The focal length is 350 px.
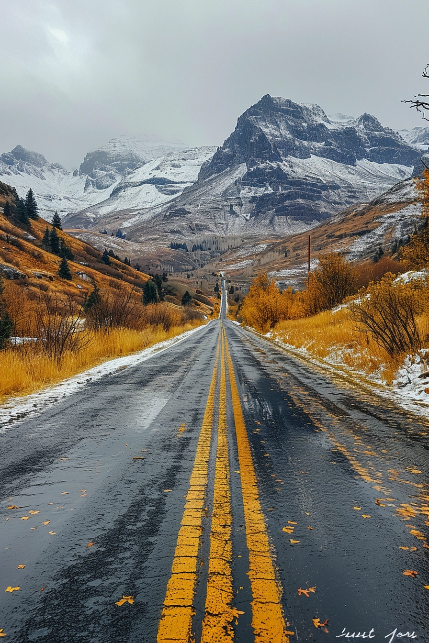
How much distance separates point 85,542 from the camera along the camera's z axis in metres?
2.22

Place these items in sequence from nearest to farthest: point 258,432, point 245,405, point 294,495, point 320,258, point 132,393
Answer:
point 294,495, point 258,432, point 245,405, point 132,393, point 320,258

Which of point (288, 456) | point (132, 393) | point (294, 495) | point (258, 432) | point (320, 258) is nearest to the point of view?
point (294, 495)

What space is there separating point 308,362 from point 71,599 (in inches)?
419

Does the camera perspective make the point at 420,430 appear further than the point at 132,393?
No

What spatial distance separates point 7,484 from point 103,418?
6.97ft

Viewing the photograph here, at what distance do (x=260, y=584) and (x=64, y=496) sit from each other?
1.82m

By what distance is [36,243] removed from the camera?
2156 inches

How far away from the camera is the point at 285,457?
364 cm

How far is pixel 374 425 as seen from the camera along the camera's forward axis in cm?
479

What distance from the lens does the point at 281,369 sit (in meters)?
9.98

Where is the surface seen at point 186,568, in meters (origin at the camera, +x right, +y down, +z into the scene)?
(-0.15, 1.37, 1.93)

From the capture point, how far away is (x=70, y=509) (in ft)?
8.71

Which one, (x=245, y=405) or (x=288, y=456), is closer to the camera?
(x=288, y=456)

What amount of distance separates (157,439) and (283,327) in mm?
21417

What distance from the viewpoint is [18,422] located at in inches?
204

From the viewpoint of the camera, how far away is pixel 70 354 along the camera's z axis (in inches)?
406

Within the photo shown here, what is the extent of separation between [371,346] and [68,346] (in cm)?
899

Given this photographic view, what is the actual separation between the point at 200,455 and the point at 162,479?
61 cm

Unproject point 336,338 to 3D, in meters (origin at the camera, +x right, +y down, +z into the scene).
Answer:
(4.73, 0.64, 13.48)

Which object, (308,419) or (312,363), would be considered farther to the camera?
(312,363)

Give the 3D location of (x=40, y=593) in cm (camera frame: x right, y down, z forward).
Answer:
(-89, 139, 178)

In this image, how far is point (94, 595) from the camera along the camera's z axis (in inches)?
69.1
